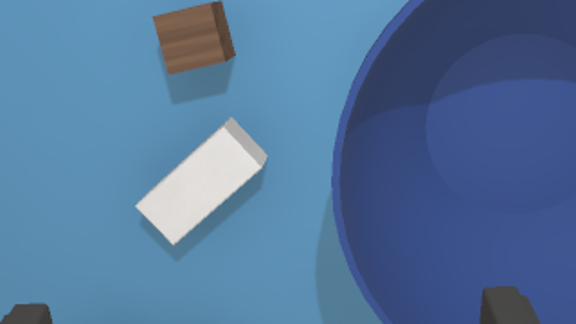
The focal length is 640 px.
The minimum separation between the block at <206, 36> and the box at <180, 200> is 3.1 centimeters.
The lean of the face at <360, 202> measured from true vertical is 18°.
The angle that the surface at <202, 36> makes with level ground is 0°.
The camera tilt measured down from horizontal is 73°.
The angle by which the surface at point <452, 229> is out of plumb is 37°.
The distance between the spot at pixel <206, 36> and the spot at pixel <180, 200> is 8.4 centimeters.
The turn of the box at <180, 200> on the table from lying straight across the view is 43°.
